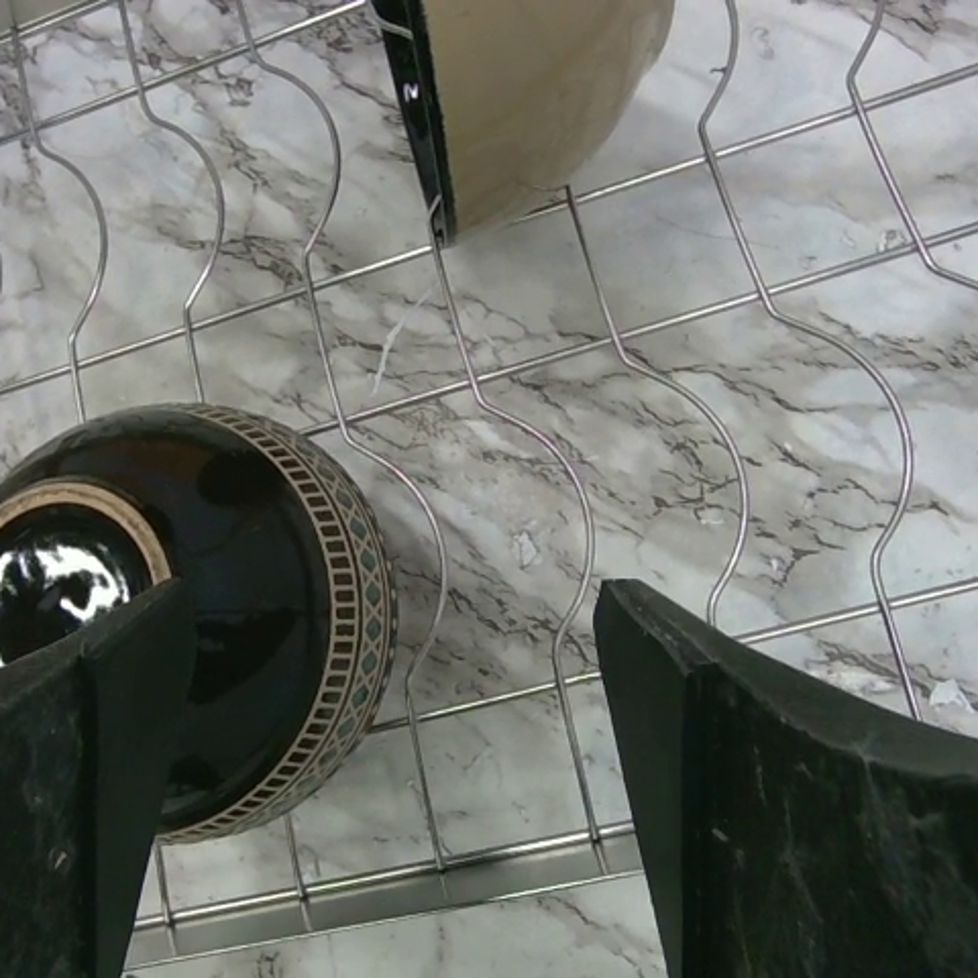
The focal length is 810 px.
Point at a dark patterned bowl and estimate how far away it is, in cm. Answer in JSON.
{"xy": [212, 498], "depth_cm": 17.4}
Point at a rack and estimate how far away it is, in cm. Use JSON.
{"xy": [186, 253], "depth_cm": 29.0}
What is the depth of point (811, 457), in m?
0.24
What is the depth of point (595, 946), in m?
0.23
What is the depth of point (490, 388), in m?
0.26
